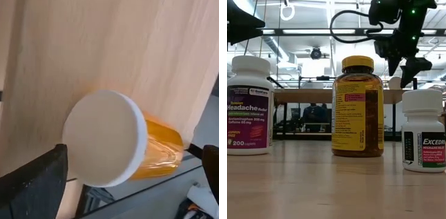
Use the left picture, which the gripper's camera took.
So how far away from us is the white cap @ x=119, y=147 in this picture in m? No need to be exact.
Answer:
0.10
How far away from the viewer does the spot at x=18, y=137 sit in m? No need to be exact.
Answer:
0.11
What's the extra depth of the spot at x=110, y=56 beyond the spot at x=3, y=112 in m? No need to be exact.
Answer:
0.02
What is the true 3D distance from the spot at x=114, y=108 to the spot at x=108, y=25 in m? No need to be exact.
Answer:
0.04
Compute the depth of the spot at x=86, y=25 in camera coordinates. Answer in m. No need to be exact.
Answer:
0.11
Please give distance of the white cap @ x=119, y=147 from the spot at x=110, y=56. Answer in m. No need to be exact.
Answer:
0.05
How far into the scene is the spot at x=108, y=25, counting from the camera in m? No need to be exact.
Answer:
0.11
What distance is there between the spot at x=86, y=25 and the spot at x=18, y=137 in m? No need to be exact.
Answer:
0.06
